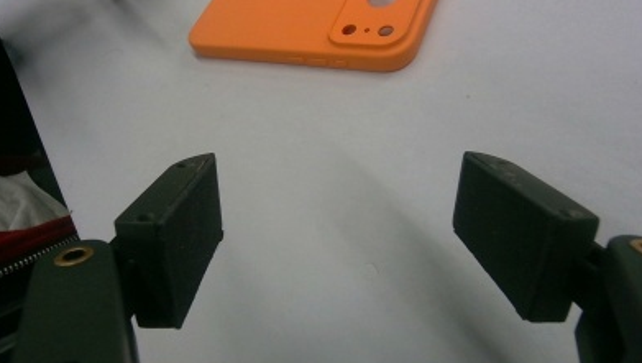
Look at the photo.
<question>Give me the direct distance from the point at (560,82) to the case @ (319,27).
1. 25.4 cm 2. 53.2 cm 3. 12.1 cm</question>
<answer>3</answer>
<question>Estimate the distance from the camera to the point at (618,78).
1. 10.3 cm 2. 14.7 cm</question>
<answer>2</answer>
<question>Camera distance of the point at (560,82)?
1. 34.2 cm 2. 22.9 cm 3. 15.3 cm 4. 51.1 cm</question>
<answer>3</answer>
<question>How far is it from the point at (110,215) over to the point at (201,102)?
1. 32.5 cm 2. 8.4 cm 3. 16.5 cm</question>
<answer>2</answer>
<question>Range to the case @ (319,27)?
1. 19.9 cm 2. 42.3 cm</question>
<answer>1</answer>
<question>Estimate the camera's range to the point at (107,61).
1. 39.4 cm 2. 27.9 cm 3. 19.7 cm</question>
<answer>2</answer>
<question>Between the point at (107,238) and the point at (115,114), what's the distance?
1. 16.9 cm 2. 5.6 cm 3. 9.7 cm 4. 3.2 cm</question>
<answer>3</answer>
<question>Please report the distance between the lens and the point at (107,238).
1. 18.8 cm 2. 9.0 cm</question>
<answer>1</answer>
